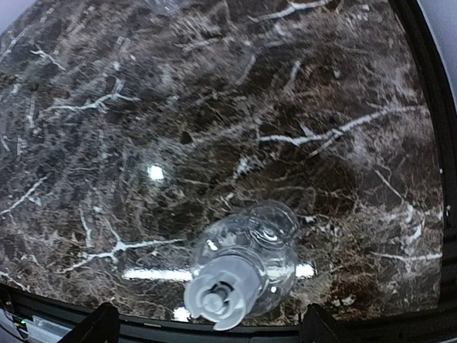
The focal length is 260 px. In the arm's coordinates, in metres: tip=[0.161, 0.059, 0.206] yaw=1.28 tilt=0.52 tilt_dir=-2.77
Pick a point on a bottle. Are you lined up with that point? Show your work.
Bottle: pixel (243, 269)
Where the gripper would land: (225, 298)
Gap right in the picture: about 0.005 m
Gap up in the picture: about 0.009 m
Picture right, in the arm's axes = (cos(yaw), sin(yaw)) = (cos(1.28), sin(1.28)) = (0.287, 0.958)
Picture up, in the arm's axes = (-sin(yaw), cos(yaw)) = (-0.958, 0.287)
Move = gap right * picture right + gap up * picture up = 0.005 * (0.287, 0.958) + 0.009 * (-0.958, 0.287) = (-0.007, 0.007) m
New position = tip + move = (0.161, 0.059) + (-0.007, 0.007) = (0.154, 0.066) m
Distance to move = sqrt((-0.007)^2 + 0.007^2) = 0.010 m
Lined up (within 0.02 m)? 0.010 < 0.02, so yes
